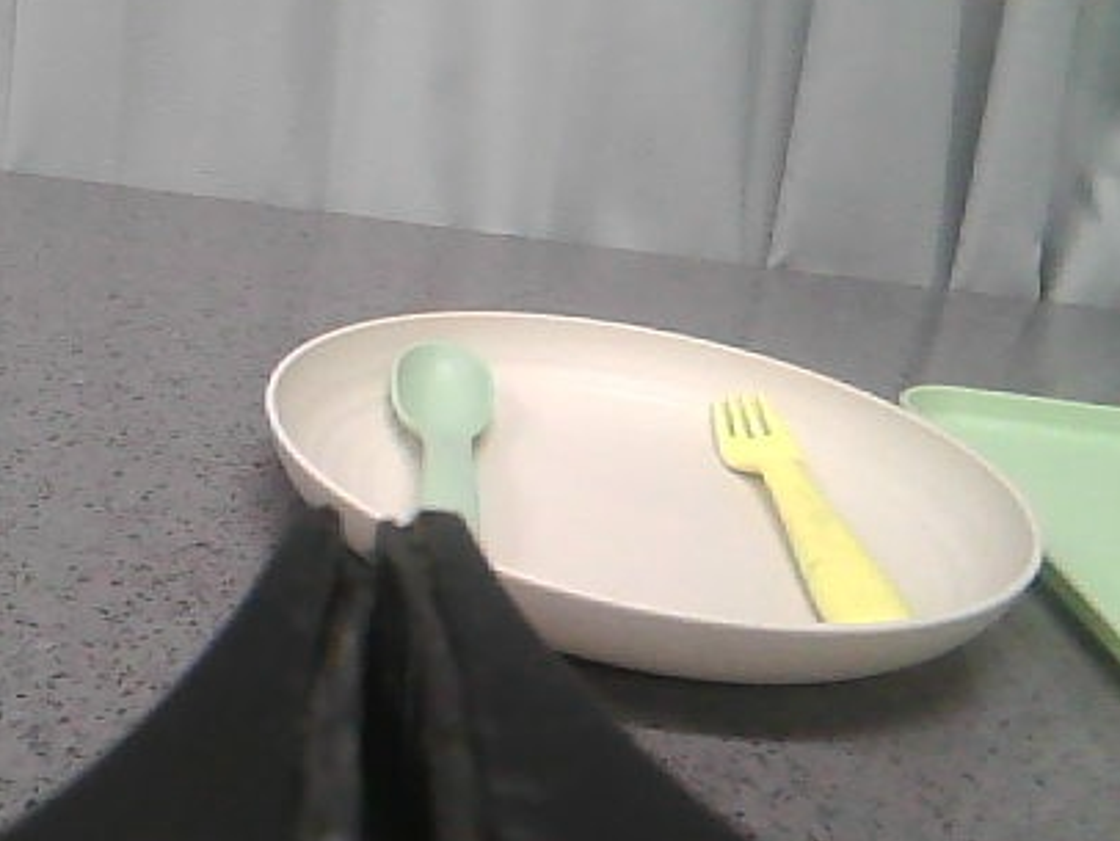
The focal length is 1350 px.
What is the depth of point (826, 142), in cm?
76.2
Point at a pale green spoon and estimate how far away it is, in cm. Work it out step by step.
Position in the image: (440, 417)
Edges: (404, 432), (486, 432)
Apparent size = 486 - 404 = 82 px
Physical size ≈ 2.8 cm
Distance from the camera = focal length · physical size / apparent size = 1350 · 2.8 / 82 = 46.1 cm
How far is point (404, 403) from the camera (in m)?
0.45
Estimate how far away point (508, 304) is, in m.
0.64
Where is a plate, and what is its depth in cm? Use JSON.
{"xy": [613, 619], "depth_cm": 30.6}
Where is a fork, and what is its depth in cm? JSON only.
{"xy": [804, 511], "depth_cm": 40.9}
